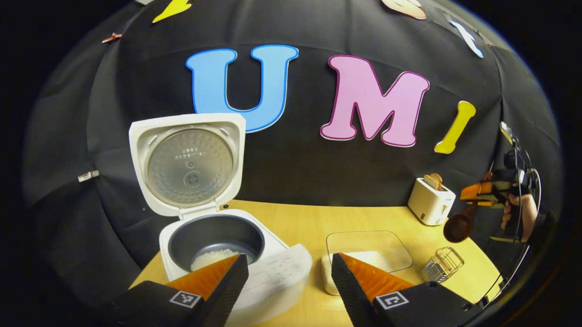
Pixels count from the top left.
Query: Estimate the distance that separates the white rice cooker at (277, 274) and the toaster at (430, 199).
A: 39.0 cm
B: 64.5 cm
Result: B
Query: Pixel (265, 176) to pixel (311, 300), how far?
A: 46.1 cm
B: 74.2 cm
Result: A
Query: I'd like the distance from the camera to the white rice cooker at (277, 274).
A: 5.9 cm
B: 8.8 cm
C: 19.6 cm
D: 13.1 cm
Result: C
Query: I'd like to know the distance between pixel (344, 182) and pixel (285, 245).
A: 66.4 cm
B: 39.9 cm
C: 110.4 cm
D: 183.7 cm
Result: B
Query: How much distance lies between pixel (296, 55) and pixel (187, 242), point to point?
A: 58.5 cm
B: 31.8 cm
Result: A
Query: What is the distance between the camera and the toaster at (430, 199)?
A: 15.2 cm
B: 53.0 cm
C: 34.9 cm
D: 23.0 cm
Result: B
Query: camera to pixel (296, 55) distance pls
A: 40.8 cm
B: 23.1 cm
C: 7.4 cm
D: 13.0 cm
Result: A
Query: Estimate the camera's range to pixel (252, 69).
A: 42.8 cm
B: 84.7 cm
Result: A
